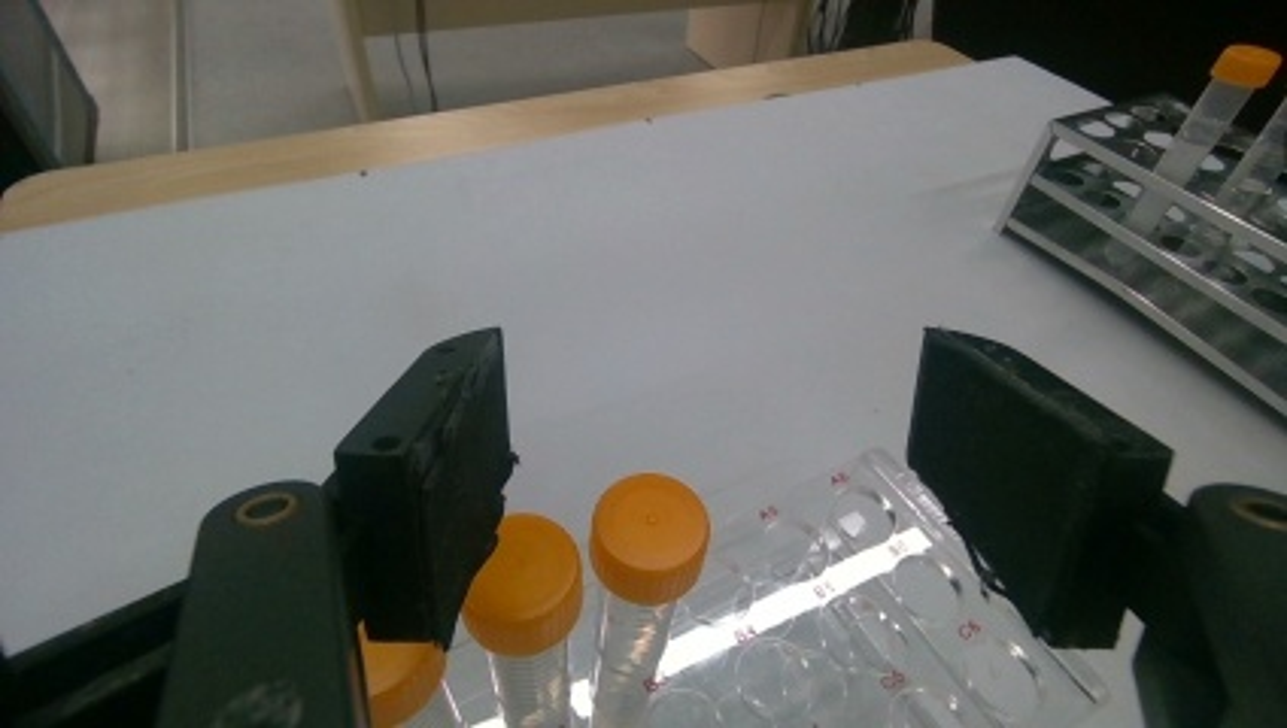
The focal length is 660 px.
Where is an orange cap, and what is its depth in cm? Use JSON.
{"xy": [651, 526], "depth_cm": 11.4}
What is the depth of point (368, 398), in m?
0.284
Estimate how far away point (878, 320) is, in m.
0.344
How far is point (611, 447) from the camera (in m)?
0.276
